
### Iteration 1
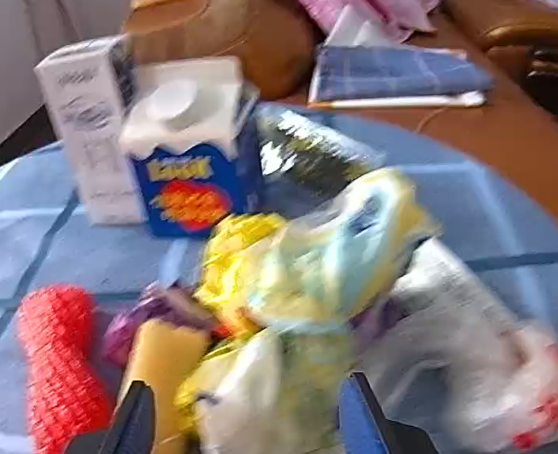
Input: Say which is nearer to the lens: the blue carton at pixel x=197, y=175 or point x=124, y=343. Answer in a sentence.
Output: Checking the blue carton at pixel x=197, y=175 against point x=124, y=343, the one with less depth is point x=124, y=343.
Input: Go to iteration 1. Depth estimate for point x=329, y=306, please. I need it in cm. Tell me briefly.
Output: The range from the camera to point x=329, y=306 is 17.4 cm.

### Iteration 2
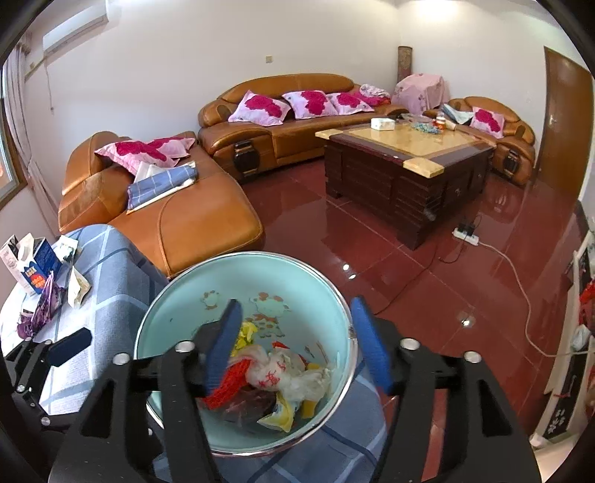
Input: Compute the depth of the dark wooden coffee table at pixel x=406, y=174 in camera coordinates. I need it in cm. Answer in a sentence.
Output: The camera sees the dark wooden coffee table at pixel x=406, y=174 at a depth of 90.8 cm.

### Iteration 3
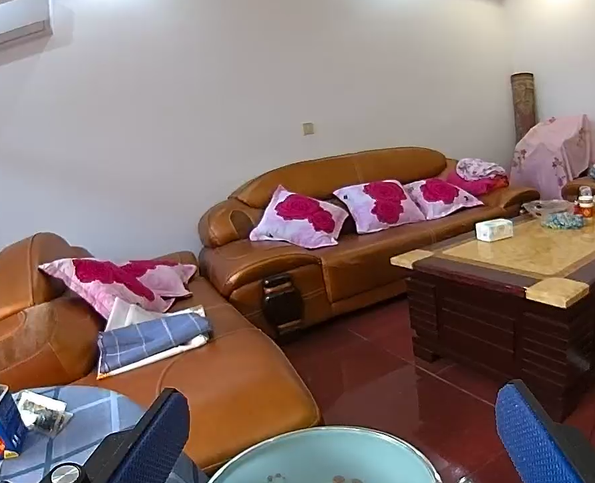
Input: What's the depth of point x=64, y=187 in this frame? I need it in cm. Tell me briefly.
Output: Point x=64, y=187 lies at roughly 239.5 cm from the camera.
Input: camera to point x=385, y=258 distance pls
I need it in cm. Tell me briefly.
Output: Point x=385, y=258 has a depth from the camera of 217.3 cm.
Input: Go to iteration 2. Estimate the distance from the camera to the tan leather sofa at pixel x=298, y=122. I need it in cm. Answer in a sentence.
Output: The camera sees the tan leather sofa at pixel x=298, y=122 at a depth of 184.4 cm.
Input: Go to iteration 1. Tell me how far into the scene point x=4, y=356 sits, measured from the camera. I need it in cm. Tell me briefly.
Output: Point x=4, y=356 lies at roughly 24.9 cm from the camera.
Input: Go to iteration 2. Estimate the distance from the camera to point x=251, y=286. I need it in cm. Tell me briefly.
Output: The camera sees point x=251, y=286 at a depth of 29.5 cm.
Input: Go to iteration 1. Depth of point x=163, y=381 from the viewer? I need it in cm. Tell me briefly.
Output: Point x=163, y=381 is at a depth of 18.4 cm.
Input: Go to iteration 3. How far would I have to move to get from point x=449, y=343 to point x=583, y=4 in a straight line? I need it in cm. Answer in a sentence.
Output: Measured point to point, point x=449, y=343 and point x=583, y=4 are 379.8 cm apart.
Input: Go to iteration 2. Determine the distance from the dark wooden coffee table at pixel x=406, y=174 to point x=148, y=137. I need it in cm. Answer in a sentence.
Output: The Euclidean distance from the dark wooden coffee table at pixel x=406, y=174 to point x=148, y=137 measures 242.0 cm.
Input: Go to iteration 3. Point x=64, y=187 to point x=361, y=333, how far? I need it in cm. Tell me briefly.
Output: The distance from point x=64, y=187 to point x=361, y=333 is 206.5 cm.
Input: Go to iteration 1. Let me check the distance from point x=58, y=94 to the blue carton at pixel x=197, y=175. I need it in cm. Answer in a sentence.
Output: In the real scene, point x=58, y=94 and the blue carton at pixel x=197, y=175 are separated by 10.9 cm, point to point.
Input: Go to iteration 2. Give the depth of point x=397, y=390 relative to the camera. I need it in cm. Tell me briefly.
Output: The z-distance from the camera to point x=397, y=390 is 6.1 cm.
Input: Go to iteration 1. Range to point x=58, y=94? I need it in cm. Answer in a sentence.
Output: The estimated depth of point x=58, y=94 from the camera is 28.7 cm.
